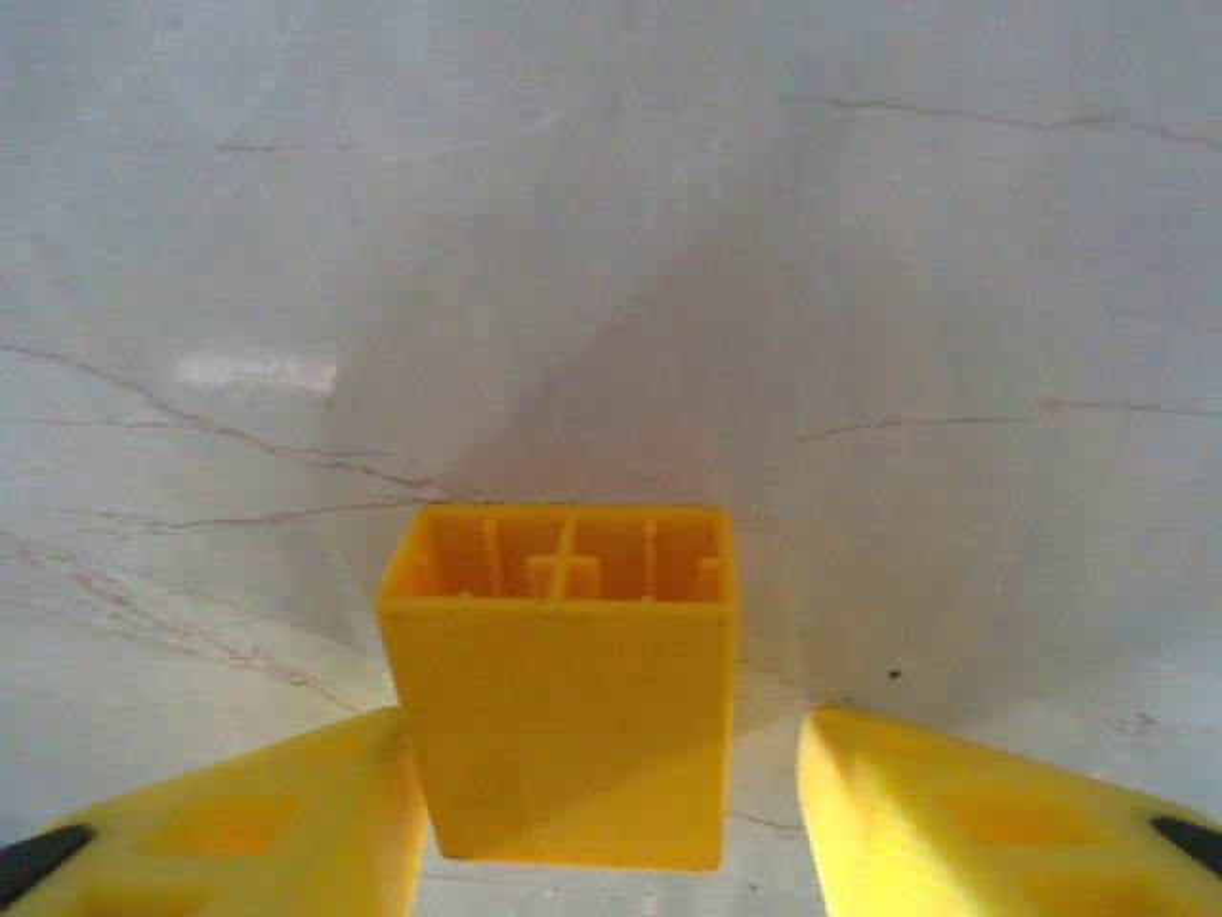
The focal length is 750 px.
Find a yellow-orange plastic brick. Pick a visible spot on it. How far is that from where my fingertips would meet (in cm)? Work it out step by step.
Where the fingertips would meet: at (614, 744), depth ~ 9.3 cm
Yellow-orange plastic brick: at (562, 639), depth ~ 6.6 cm
Forward = object depth - fingertip depth = 6.6 - 9.3 = -2.7 cm
Right of the fingertips ~ -0.5 cm
Down from the fingertips ~ -1.9 cm
Total distance = sqrt(forward**2 + right**2 + down**2) = sqrt((-2.7)**2 + (-0.5)**2 + (-1.9)**2) = 3.3 cm
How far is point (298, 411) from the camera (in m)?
0.072
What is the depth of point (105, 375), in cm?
7.1
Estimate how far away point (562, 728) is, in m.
0.072
